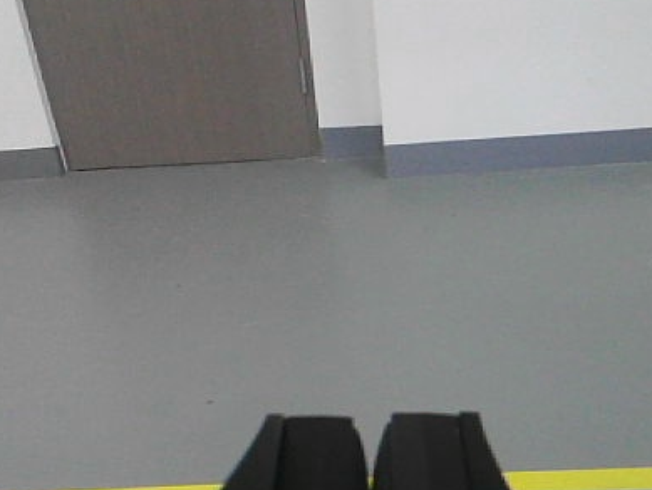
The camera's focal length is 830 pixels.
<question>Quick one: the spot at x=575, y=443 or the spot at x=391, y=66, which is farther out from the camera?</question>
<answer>the spot at x=391, y=66</answer>
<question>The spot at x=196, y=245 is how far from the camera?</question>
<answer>about 7.5 ft</answer>
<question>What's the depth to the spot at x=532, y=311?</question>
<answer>about 5.8 ft</answer>
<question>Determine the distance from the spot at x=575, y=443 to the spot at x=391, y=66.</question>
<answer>about 4.5 ft</answer>
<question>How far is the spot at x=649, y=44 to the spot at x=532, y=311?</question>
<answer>about 3.3 ft</answer>
